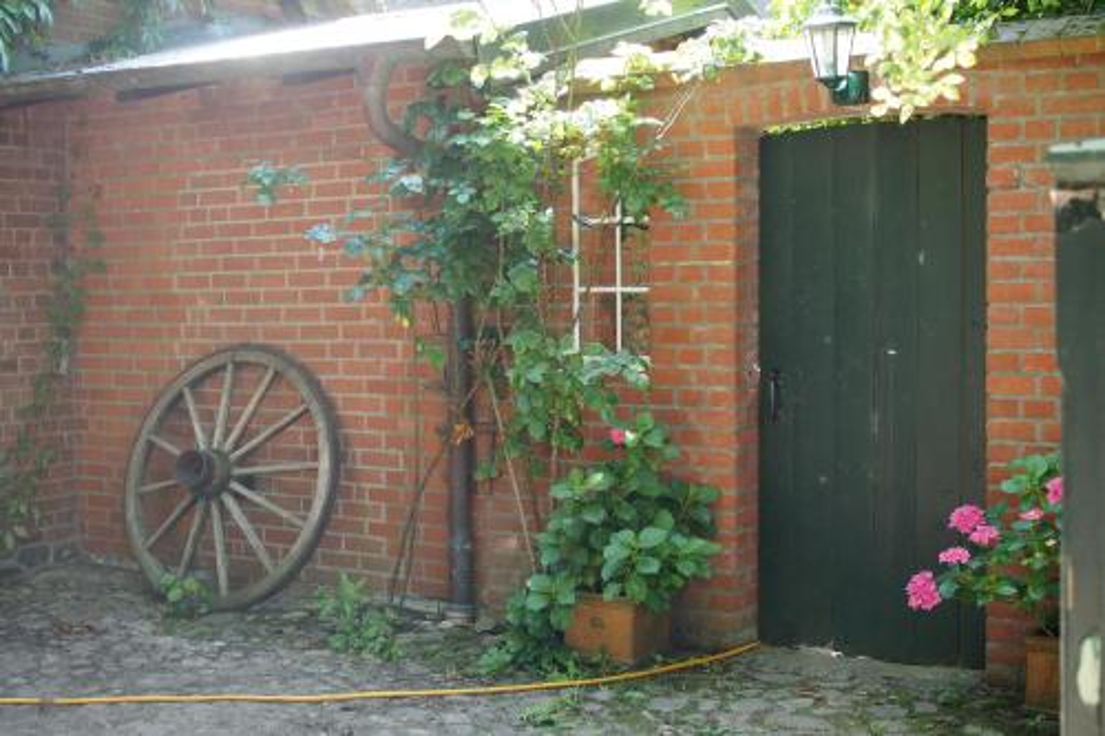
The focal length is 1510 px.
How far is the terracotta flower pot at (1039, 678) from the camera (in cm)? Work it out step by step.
Edges: (1042, 635), (1042, 710)
True size ≈ 26.8 cm
Apparent size = 710 - 635 = 75 px
Distance from the camera = focal length · true size / apparent size = 1510 · 26.8 / 75 = 539.6 cm
